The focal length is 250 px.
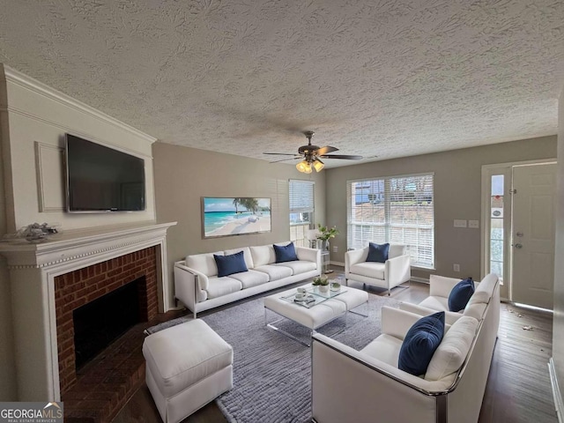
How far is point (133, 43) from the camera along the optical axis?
1.40 meters

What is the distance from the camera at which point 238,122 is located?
9.10 ft

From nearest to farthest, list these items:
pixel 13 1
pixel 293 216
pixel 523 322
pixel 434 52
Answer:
pixel 13 1 < pixel 434 52 < pixel 523 322 < pixel 293 216

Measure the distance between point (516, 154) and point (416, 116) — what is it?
7.98 feet

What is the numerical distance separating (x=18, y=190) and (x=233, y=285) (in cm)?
260

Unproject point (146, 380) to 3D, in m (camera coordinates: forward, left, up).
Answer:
(2.11, 1.16, -1.45)

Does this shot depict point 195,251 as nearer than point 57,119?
No

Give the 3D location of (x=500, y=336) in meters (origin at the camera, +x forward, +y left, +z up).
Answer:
(2.93, -2.61, -1.49)

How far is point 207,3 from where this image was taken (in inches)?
44.8

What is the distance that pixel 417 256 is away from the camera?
5016mm

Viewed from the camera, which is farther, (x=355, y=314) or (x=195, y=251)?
(x=195, y=251)

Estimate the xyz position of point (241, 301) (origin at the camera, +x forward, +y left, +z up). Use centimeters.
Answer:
(398, 67, -147)

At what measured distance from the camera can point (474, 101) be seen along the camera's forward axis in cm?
232

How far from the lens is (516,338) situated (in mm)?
2838

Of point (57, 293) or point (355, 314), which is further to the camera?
point (355, 314)

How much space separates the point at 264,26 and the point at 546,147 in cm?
451

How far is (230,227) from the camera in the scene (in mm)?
4613

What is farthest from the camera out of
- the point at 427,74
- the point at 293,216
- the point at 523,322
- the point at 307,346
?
the point at 293,216

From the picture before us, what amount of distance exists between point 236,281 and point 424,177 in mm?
4089

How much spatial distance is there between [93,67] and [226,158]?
2906mm

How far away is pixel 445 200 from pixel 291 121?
11.7ft

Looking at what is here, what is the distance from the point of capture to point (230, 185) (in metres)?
4.62

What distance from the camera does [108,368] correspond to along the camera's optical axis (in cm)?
223
